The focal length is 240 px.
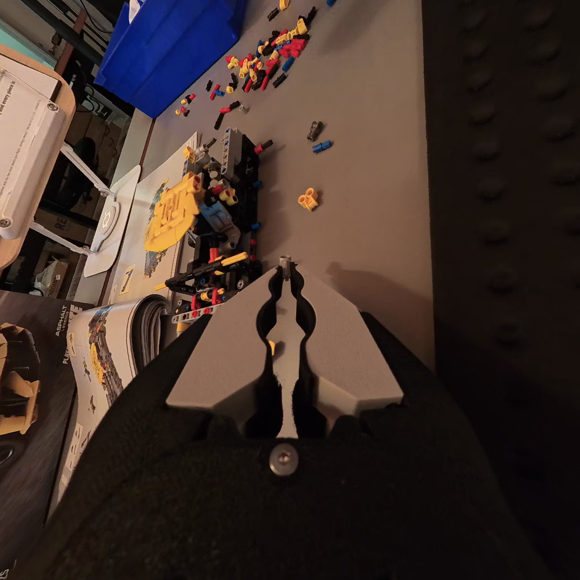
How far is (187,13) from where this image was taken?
33.5cm

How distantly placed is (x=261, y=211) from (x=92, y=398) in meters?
0.33

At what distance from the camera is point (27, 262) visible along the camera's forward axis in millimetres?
1265

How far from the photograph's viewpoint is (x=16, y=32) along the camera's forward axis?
2.71 meters

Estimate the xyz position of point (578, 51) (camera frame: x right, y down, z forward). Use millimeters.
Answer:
(124, -103, 105)

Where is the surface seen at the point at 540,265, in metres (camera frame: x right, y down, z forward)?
(0.097, -0.010, 0.094)

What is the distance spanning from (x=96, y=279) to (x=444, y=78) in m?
0.58

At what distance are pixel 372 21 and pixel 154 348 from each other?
37.2cm

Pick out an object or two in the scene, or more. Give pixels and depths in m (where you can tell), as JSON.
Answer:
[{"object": "grey tabletop", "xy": [361, 219], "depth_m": 0.169}, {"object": "short blue pin", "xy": [322, 146], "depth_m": 0.202}, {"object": "blue plastic bin", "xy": [169, 53], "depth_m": 0.387}, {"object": "single yellow connector", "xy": [309, 198], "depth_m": 0.192}, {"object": "small light grey pin", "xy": [285, 265]}, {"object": "open instruction booklet", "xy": [125, 329], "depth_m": 0.250}]

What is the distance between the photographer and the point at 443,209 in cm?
12.4

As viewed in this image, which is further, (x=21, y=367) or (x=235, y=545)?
(x=21, y=367)

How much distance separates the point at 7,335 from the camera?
1.111 feet

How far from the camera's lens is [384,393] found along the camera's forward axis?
0.07 metres

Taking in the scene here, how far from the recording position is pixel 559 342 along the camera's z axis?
8.6 centimetres

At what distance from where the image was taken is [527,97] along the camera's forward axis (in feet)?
0.37

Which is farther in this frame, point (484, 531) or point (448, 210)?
point (448, 210)

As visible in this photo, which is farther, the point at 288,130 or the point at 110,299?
the point at 110,299

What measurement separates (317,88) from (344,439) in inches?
11.32
